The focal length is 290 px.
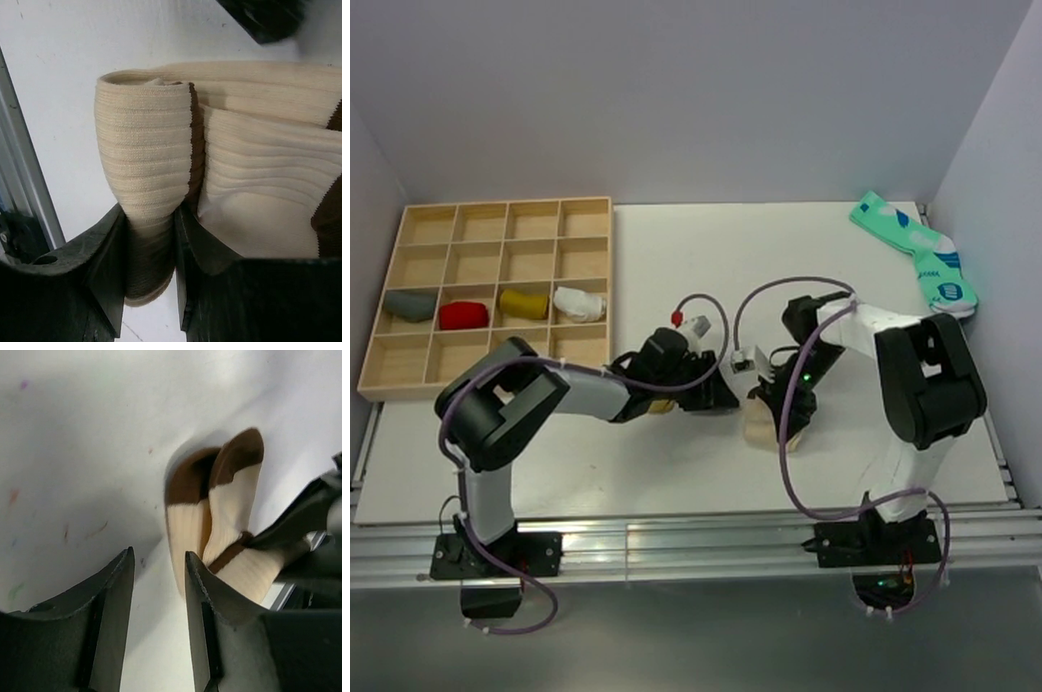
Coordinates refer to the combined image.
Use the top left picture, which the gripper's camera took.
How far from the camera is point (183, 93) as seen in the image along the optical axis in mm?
110

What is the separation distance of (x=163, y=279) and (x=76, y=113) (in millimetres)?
111

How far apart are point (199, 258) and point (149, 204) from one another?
4.5cm

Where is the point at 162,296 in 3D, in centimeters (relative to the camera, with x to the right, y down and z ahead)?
(-0.6, 8.8, 20.3)

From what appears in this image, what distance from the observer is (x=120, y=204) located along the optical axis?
0.121 m

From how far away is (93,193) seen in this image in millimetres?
201

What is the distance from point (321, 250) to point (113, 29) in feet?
0.446

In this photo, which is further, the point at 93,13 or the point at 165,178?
the point at 93,13

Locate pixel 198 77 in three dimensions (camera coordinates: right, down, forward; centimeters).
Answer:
(1.2, -4.0, 12.5)

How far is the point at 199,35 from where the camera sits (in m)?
0.121

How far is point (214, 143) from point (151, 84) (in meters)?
0.034

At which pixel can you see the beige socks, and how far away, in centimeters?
(261,171), 11.2 centimeters

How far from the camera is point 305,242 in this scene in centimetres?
12.0

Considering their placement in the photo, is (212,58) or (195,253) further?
(212,58)

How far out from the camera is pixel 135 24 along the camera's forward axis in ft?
0.441

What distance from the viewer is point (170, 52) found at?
0.131 m

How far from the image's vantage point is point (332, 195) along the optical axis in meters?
0.103
